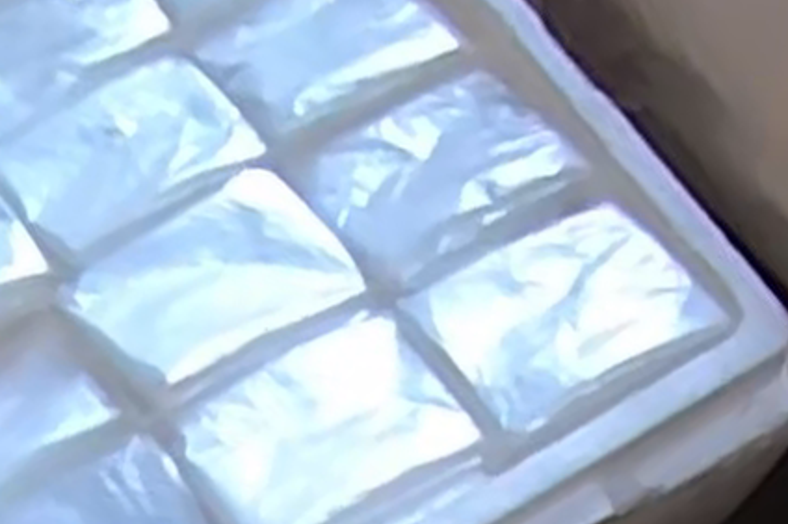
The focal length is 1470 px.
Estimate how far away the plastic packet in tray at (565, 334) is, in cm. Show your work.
Edge pixels: (461, 371), (667, 250)
True size ≈ 7.6 cm
Apparent size = √((667 - 461)² + (371 - 250)²) = 239 px
Depth = focal length × true size / apparent size = 1470 × 7.6 / 239 = 46.7 cm
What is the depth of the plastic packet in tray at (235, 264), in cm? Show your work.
Edge pixels: (118, 347), (319, 220)
True size ≈ 7.6 cm
Apparent size = √((319 - 118)² + (347 - 220)²) = 238 px
Depth = focal length × true size / apparent size = 1470 × 7.6 / 238 = 46.9 cm
